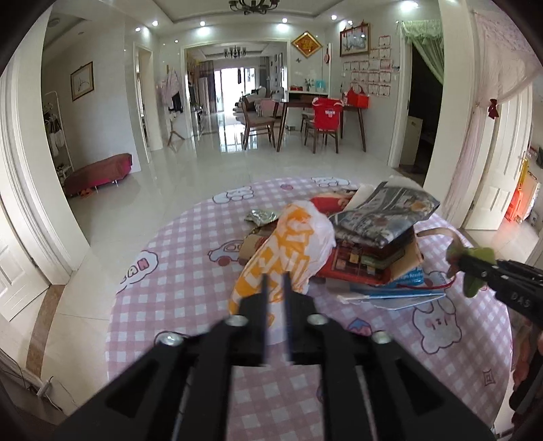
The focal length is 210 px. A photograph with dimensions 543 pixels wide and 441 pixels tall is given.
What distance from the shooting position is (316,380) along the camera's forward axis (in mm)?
132

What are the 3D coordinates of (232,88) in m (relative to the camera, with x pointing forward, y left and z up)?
(4.624, 1.098, 3.718)

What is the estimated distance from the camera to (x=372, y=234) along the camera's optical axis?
0.15 meters

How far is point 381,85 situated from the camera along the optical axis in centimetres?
211.1

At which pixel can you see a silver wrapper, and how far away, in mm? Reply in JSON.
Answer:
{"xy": [261, 216], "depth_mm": 304}

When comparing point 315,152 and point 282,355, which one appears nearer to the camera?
point 282,355

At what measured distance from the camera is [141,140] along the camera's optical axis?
7.935 ft

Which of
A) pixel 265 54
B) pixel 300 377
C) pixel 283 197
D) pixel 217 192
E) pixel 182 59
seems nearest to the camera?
pixel 300 377

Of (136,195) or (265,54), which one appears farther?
(265,54)

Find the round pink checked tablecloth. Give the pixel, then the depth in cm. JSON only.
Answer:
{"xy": [176, 271], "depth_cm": 23.0}

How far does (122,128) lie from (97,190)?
37.46 inches

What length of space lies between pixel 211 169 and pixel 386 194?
2408mm

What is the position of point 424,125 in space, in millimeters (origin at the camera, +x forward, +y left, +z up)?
(2176, -2185, 1477)

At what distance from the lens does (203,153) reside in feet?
9.47

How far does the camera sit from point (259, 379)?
0.13 metres

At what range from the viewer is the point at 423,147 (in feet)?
8.24

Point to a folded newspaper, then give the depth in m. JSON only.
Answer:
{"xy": [384, 210], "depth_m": 0.177}

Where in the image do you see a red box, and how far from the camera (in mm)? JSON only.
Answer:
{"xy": [356, 268], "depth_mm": 175}

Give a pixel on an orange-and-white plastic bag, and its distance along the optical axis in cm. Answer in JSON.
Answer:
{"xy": [292, 244], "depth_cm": 13.6}

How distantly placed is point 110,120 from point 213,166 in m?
1.69

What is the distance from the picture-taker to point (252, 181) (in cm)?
200.6

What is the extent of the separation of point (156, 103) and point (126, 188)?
1939 millimetres
